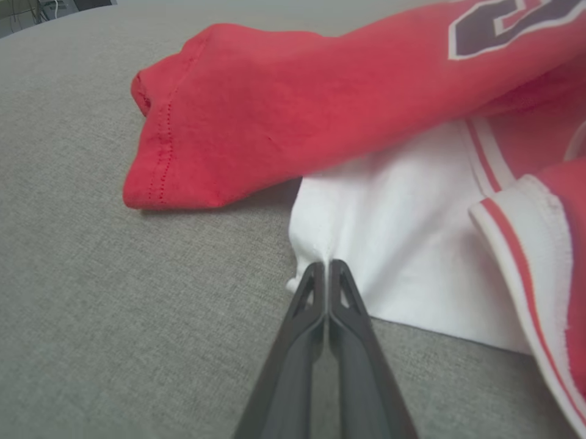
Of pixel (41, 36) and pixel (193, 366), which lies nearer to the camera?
pixel (193, 366)
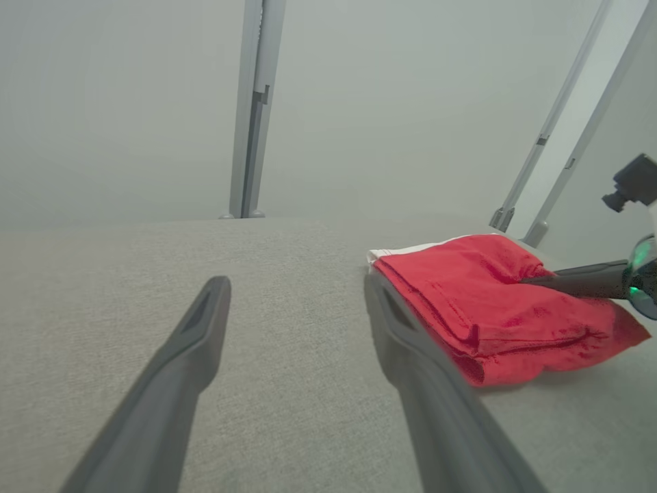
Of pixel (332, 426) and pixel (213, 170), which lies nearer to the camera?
pixel (332, 426)
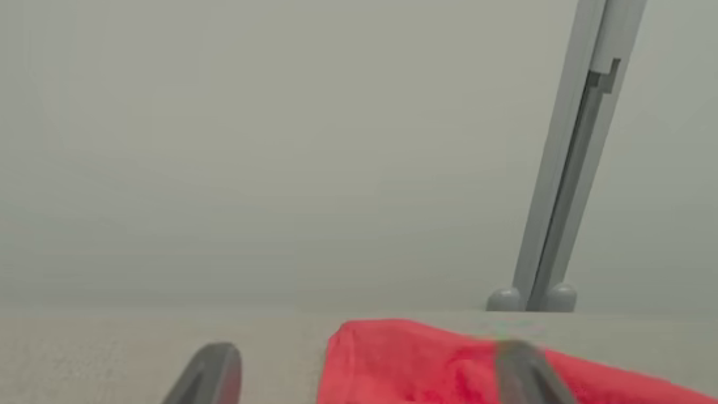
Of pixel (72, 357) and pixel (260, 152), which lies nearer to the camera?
pixel (72, 357)
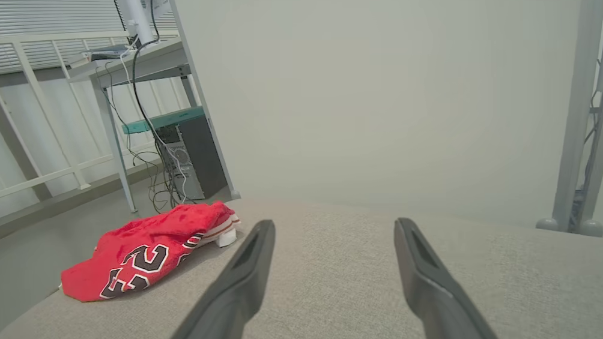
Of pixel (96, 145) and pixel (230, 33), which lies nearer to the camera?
pixel (230, 33)
